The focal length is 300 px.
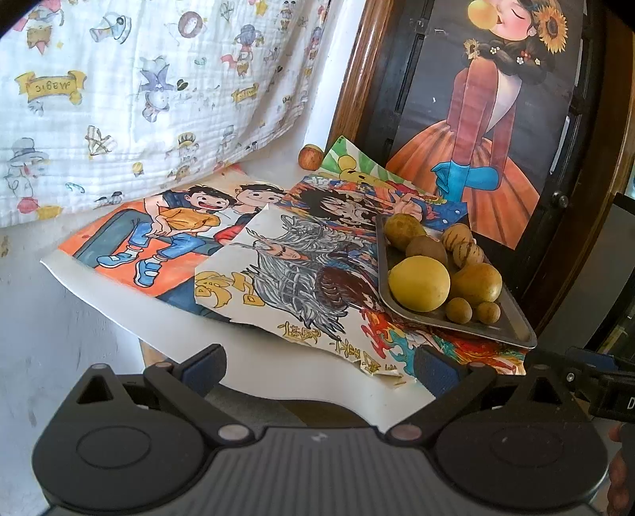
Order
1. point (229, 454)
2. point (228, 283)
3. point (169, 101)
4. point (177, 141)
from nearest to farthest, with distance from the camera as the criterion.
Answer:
point (229, 454) → point (228, 283) → point (169, 101) → point (177, 141)

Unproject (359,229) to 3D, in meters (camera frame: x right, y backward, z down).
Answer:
(0.062, -0.450, -0.070)

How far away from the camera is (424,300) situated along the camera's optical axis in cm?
26.9

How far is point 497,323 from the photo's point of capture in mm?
306

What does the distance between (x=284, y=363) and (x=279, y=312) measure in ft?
0.136

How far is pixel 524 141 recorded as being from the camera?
78.3 centimetres

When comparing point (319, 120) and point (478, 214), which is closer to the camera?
point (319, 120)

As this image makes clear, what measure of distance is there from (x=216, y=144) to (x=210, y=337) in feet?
1.022

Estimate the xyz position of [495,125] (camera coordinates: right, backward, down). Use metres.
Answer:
(0.612, -0.797, -0.522)

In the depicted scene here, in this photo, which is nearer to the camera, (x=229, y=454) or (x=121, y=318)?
(x=229, y=454)

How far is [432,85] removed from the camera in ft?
2.624

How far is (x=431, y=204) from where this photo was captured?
1.951ft

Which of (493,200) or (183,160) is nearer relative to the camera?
(183,160)

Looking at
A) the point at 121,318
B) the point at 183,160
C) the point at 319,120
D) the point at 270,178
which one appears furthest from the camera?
the point at 319,120

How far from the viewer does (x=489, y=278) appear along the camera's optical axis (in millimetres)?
302

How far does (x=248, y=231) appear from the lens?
0.341 meters

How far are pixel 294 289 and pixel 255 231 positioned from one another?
0.404 ft

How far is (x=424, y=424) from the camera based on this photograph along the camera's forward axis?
6.1 cm

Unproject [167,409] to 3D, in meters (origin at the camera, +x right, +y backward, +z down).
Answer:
(-0.043, -0.070, 0.039)

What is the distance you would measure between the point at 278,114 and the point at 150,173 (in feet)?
1.090

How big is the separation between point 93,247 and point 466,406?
0.315m

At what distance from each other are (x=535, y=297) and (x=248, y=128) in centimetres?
112.6

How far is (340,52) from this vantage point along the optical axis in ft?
2.148
